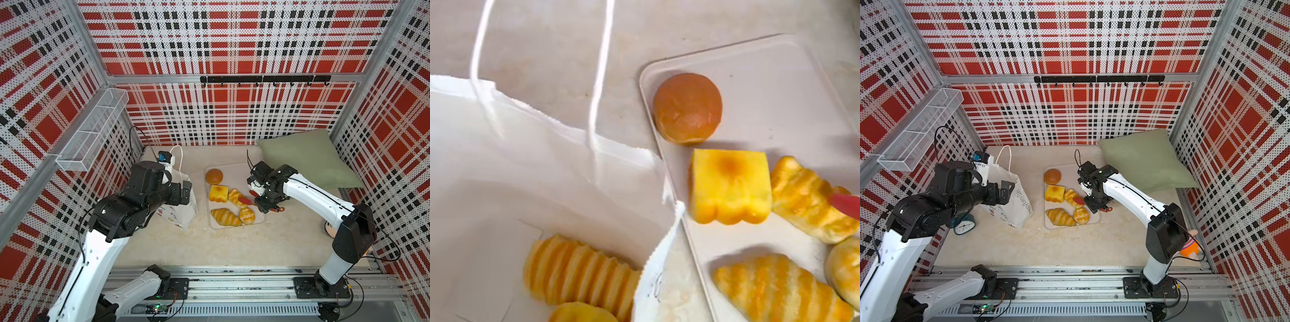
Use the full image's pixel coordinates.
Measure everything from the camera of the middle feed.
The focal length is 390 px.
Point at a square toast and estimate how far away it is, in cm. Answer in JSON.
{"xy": [728, 187], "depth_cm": 44.6}
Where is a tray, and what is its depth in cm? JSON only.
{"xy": [784, 64], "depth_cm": 58.8}
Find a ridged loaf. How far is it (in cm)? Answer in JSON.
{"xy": [578, 278], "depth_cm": 40.7}
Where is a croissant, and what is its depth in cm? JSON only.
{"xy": [777, 297], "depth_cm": 39.9}
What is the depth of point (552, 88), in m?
0.549
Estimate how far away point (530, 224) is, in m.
0.464
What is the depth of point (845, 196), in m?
0.442
